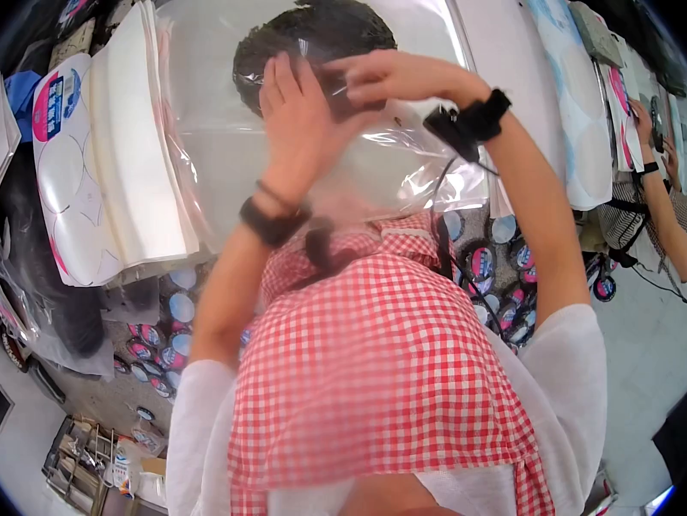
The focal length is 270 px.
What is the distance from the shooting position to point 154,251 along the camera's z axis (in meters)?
0.358

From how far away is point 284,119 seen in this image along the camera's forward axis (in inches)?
9.71

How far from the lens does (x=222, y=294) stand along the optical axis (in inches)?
10.06

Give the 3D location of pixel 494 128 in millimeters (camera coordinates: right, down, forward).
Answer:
(137, -117, 189)

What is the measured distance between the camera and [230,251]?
25.8 centimetres

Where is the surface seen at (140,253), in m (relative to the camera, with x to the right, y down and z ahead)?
(-0.345, -0.009, 0.354)

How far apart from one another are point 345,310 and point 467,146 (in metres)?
0.209

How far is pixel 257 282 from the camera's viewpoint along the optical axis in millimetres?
271

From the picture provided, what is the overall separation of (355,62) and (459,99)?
0.111m

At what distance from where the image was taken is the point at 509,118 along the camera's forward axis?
0.588ft

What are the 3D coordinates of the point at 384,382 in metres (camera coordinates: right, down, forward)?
(0.027, 0.078, 0.154)

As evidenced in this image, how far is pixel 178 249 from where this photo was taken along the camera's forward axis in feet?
1.205

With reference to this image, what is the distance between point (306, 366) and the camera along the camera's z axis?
0.562 ft

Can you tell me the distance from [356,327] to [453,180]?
27.3cm

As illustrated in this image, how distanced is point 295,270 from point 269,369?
0.534 ft

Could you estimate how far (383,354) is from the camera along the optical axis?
164mm

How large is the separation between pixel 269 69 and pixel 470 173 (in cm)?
30.3
